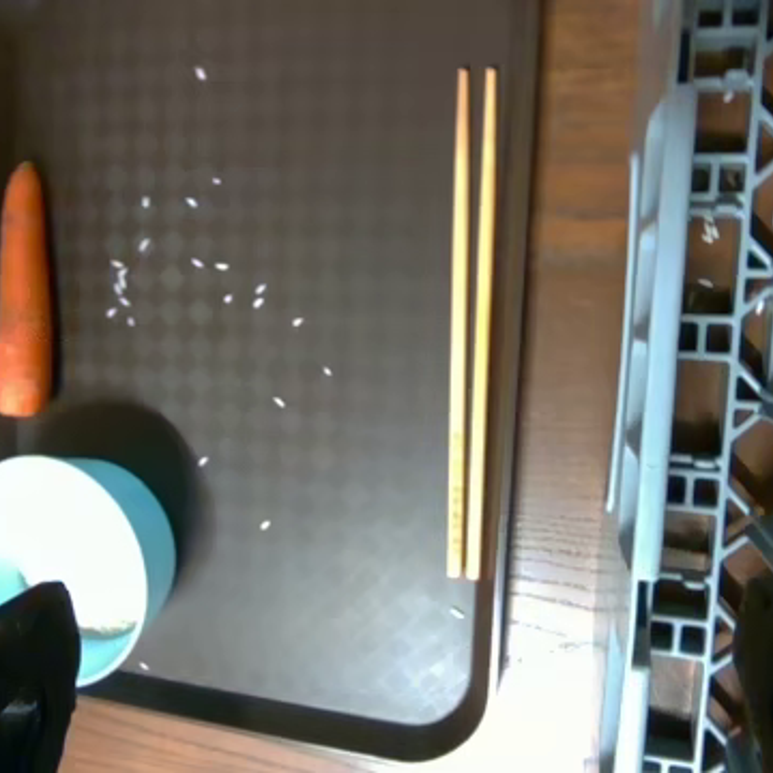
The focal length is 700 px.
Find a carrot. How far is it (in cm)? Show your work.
Position in the image: (20, 351)
Edges: (18, 417), (32, 166)
Size in pixels = √((32 - 18)² + (417 - 166)²) = 251 px
Actual size ≈ 13.5 cm
Depth = focal length × actual size / size in pixels = 700 × 13.5 / 251 = 37.6 cm
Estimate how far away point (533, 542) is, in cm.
33.7
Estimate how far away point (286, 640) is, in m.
0.37
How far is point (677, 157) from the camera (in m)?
0.21
